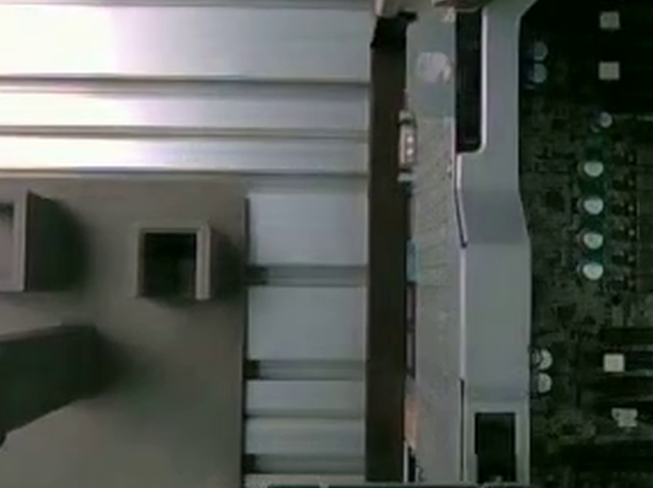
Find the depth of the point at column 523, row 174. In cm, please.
Depth: 36.8 cm.

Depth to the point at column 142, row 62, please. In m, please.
The point at column 142, row 62 sits about 0.390 m away.

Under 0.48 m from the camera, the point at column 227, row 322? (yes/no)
Yes.

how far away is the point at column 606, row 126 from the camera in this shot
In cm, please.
Close to 36.1 cm.

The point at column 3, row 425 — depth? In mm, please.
The camera is 253 mm from the point at column 3, row 425.

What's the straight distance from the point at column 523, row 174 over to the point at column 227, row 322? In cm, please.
Roughly 13.7 cm in a straight line.

